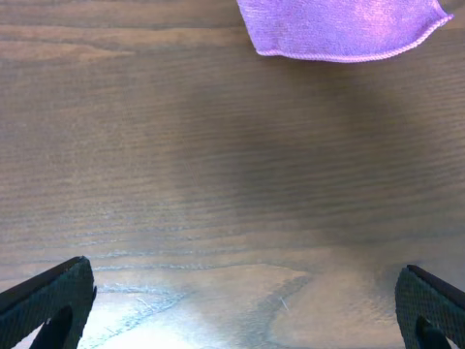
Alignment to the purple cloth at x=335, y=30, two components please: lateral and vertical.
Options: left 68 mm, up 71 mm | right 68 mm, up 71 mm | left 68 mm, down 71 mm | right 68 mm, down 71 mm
right 68 mm, up 71 mm
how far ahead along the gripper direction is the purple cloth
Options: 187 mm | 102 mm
187 mm
